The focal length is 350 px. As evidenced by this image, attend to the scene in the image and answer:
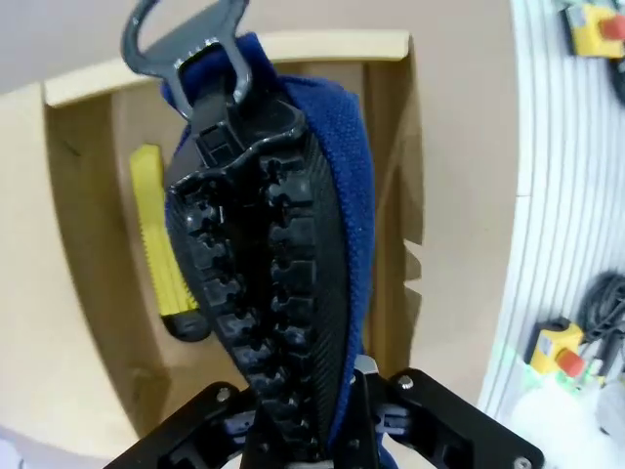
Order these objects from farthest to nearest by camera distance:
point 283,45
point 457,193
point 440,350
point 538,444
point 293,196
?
point 538,444 > point 440,350 > point 457,193 > point 283,45 > point 293,196

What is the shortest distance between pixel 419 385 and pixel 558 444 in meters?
0.572

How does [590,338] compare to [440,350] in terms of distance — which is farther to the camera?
[590,338]

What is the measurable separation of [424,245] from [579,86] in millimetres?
398

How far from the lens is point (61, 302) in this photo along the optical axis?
0.154m

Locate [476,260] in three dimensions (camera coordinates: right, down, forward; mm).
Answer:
(136, 17, 280)

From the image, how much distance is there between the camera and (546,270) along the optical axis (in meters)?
0.460

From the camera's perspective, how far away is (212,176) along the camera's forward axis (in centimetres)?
6.8

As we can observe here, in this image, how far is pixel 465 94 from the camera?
0.237 metres

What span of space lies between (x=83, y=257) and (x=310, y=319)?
0.518 ft

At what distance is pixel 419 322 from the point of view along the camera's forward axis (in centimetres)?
29.0

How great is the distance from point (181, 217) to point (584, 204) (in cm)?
58.2

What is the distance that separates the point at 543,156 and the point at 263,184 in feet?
1.562

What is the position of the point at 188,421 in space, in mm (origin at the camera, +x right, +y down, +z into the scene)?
(-36, 52, 87)

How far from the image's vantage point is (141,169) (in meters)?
0.214

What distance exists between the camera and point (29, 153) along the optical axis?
5.16 inches

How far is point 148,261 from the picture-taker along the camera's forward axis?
22.8cm

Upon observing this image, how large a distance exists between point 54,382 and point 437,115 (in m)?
0.322

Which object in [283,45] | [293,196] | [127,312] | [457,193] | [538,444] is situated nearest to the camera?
[293,196]

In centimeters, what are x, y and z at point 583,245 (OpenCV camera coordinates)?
(43.6, 0.9, 46.0)

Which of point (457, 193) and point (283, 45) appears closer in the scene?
point (283, 45)

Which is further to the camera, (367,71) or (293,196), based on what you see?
(367,71)

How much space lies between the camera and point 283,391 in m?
0.076
